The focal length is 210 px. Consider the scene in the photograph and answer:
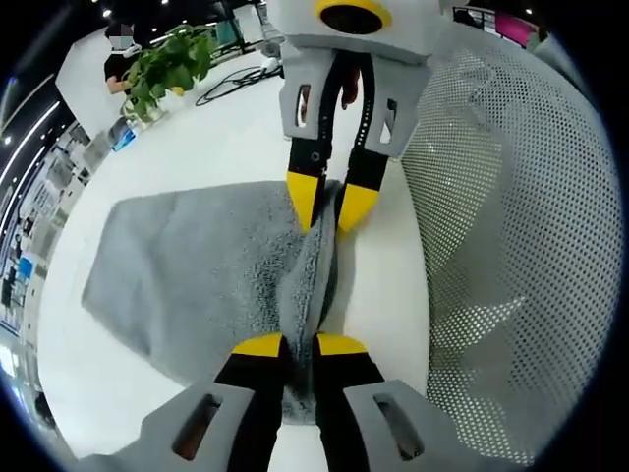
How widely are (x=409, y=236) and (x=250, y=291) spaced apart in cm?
12.3

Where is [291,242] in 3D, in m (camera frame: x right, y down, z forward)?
(-0.012, 0.002, 0.149)

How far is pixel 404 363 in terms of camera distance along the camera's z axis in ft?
0.34

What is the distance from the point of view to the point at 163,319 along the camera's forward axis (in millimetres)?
125

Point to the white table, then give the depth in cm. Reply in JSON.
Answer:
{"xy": [226, 147], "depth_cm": 26.0}

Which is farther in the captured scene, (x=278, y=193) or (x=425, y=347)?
(x=278, y=193)

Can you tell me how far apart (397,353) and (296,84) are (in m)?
0.18

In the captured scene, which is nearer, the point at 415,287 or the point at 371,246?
the point at 415,287

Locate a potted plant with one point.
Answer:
[167, 69]

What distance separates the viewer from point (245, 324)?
0.12m

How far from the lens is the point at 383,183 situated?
17.6 cm

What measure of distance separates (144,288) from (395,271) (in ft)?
0.68

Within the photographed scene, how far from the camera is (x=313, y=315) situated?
11.5cm

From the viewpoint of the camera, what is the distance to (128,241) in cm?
17.3

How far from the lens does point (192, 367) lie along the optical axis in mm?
106

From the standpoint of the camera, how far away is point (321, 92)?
0.331 ft

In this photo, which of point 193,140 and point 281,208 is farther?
point 193,140

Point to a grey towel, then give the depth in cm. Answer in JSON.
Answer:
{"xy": [197, 256], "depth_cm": 15.3}

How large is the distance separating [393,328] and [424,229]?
82mm

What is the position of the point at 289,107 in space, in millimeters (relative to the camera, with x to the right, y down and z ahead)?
(-11, -81, 111)
